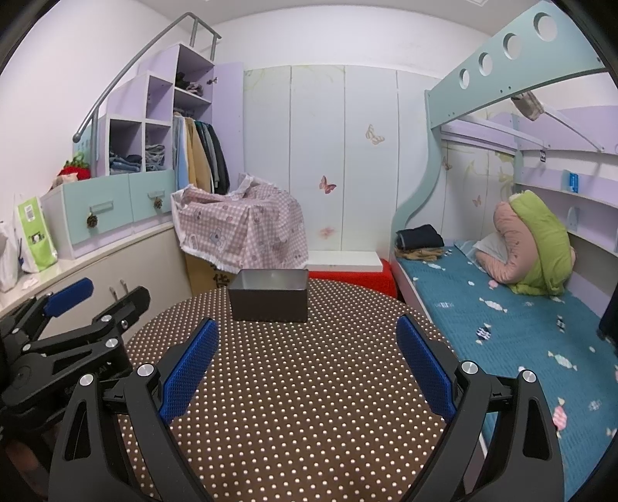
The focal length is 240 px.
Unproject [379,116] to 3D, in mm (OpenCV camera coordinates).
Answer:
(549, -1034, 1474)

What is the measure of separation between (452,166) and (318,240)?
123.3 centimetres

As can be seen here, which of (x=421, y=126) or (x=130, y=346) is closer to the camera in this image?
(x=130, y=346)

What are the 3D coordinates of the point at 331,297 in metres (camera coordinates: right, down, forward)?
(0.058, 0.088, 0.518)

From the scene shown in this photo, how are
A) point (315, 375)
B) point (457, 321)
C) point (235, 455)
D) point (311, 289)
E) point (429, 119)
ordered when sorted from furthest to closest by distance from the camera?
point (429, 119)
point (457, 321)
point (311, 289)
point (315, 375)
point (235, 455)

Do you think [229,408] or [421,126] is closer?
[229,408]

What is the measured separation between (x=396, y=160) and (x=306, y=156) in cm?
66.4

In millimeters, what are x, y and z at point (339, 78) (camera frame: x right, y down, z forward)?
(262, -1341, 1408)

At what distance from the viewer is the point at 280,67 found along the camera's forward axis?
1422 millimetres

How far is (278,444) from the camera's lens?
19.7 centimetres

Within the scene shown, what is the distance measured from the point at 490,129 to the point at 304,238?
176.3 centimetres

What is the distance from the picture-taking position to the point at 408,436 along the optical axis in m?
0.19

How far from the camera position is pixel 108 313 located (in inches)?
4.17

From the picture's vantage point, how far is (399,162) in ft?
5.15

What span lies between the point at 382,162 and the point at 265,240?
3.492ft

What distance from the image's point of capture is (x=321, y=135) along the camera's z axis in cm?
158.6

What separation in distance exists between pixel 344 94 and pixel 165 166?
52.59 inches

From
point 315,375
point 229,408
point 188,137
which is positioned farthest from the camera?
point 188,137

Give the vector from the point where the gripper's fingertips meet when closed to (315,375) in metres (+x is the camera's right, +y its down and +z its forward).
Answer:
(0.014, 0.127, 0.174)

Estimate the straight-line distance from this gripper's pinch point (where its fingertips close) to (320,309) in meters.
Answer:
0.35

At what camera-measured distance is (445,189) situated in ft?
5.13

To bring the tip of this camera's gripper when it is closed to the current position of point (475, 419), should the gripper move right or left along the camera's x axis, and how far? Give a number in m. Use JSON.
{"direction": "right", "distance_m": 0.046}

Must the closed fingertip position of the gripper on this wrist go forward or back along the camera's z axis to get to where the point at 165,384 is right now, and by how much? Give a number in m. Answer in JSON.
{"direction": "back", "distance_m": 0.067}

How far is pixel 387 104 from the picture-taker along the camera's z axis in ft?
4.68

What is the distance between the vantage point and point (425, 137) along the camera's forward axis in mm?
1465

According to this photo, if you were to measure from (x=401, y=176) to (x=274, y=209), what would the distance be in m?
0.98

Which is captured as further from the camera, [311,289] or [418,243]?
[418,243]
